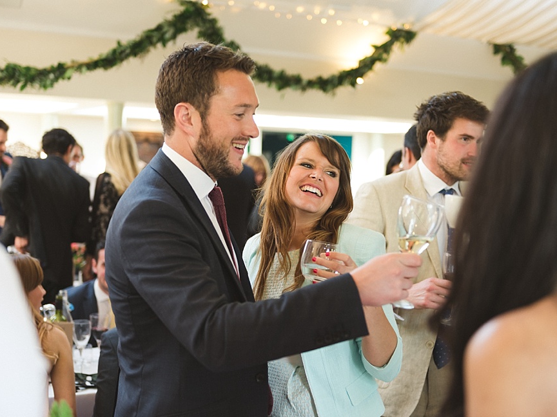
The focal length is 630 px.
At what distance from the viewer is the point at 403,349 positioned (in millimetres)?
2504

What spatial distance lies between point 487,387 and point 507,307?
112mm

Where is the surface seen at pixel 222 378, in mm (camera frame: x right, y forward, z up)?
(-133, 1481, -402)

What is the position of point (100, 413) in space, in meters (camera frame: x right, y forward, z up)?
(-0.64, 2.28, -0.74)

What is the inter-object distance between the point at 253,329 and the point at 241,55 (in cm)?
77

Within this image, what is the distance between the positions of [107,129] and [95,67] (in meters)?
1.27

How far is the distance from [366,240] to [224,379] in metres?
0.80

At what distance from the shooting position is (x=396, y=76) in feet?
25.6

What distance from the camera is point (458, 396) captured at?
3.04ft

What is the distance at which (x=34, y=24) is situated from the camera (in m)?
6.28

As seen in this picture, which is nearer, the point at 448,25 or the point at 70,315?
the point at 70,315

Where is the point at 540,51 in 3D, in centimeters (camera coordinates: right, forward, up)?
(319, 760, 191)

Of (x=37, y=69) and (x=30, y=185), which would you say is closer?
(x=30, y=185)

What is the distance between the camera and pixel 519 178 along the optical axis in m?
0.82

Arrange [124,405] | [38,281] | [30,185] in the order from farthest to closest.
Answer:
[30,185] → [38,281] → [124,405]

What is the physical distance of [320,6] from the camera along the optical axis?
248 inches

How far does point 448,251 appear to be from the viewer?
2.06 meters

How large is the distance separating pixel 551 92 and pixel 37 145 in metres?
13.3

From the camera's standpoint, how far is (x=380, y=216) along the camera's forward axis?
2605 millimetres

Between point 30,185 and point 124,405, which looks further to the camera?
point 30,185

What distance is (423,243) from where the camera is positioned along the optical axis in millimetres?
1325

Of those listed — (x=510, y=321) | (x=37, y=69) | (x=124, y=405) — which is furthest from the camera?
(x=37, y=69)

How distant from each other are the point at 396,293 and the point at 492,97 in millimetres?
7642
